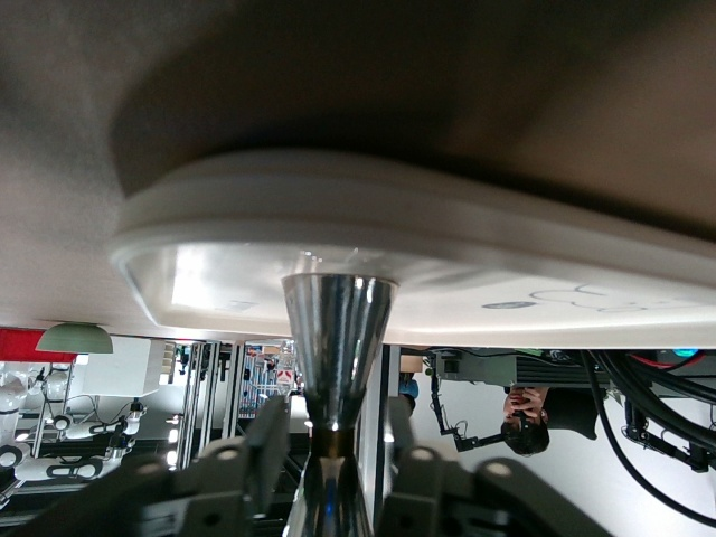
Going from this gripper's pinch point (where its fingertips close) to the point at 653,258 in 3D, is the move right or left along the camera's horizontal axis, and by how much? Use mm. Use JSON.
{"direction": "right", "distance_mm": 55}

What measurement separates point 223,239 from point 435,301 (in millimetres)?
144

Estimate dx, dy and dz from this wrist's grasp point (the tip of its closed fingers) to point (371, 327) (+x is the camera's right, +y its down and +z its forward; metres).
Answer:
(0.013, -0.046, -0.035)

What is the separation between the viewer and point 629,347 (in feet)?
0.697

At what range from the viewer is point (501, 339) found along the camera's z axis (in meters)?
0.299

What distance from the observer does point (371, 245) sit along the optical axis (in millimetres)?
50

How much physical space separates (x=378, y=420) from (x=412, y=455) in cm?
39.6

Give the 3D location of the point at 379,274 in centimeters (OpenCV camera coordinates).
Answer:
(0.5, 0.0, 12.6)

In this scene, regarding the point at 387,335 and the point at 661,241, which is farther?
the point at 387,335

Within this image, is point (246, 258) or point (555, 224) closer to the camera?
point (555, 224)

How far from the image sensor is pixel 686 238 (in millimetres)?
71

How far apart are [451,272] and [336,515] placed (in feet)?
0.245

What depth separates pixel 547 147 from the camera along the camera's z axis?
54mm

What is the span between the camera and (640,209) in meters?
0.071

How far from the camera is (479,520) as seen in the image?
0.104 meters

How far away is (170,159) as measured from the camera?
0.062 m

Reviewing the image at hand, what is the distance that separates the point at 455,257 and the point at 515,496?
2.89 inches

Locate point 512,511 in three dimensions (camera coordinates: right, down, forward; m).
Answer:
(0.033, 0.053, 0.095)

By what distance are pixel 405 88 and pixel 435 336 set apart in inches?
13.02

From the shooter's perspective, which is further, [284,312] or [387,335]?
[387,335]

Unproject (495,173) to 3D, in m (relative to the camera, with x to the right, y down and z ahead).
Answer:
(0.019, -0.014, 0.061)

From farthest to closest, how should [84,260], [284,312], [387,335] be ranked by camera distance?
[387,335]
[284,312]
[84,260]

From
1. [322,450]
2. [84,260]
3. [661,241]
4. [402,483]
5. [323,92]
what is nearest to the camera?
[323,92]

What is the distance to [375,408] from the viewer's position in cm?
49.6

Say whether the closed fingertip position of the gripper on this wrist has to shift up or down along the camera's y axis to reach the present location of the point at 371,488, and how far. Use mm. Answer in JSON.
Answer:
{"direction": "down", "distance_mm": 173}

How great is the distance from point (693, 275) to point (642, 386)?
0.719 feet

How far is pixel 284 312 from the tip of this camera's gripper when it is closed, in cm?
12.6
